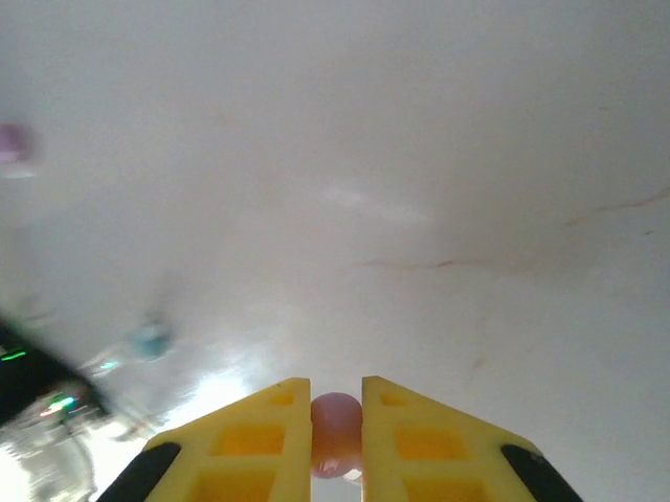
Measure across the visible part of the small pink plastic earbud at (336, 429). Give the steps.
Actual size ≈ 1.8 cm
Opposite edges: (336, 393), (336, 477)
Apparent size = 477 − 393 = 84 px
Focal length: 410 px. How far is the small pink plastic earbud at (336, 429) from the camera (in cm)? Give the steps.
Depth = focal length × actual size / apparent size = 410 × 1.8 / 84 = 8.8 cm
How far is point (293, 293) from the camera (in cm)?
15.0
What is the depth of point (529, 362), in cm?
11.2
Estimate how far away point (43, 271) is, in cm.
28.5
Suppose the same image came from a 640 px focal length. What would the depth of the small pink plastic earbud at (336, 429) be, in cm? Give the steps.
Depth = focal length × actual size / apparent size = 640 × 1.8 / 84 = 13.7 cm
